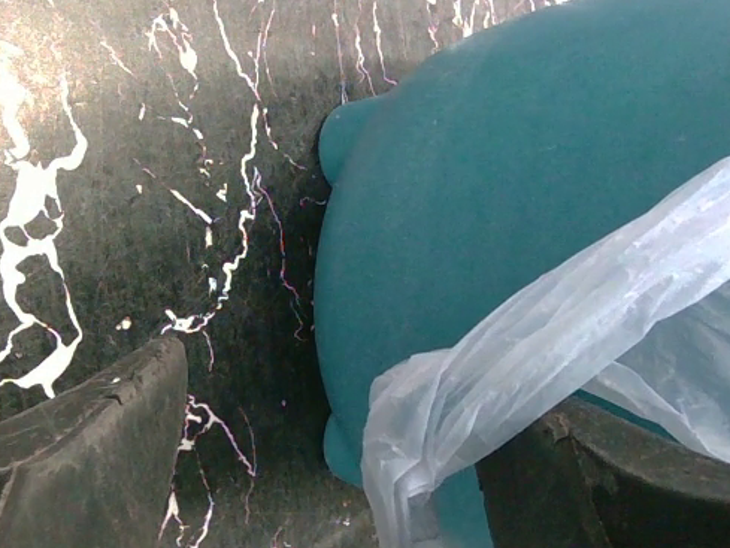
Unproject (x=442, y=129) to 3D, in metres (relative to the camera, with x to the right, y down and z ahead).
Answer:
(0.021, -0.039, 0.176)

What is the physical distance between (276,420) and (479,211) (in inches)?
4.48

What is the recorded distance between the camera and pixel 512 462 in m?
0.110

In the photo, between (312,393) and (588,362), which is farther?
(312,393)

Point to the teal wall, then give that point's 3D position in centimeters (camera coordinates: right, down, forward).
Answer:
(548, 164), at (4.1, -2.5, 14.8)

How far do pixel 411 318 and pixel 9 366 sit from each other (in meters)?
0.105

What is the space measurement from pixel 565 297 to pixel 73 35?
142 millimetres

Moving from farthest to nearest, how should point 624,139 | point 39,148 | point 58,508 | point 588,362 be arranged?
point 39,148
point 624,139
point 588,362
point 58,508

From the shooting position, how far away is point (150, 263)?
0.188m

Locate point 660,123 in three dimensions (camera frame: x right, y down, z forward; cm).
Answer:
(5.9, -3.0, 13.1)

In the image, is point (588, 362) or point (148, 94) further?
point (148, 94)

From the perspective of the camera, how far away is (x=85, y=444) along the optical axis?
0.087 metres

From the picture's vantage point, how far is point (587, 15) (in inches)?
6.26

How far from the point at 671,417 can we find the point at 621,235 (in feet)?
0.152

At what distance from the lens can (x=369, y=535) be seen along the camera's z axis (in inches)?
10.74

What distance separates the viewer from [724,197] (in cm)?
10.2

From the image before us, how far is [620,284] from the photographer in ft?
0.331

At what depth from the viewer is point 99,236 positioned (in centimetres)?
17.5
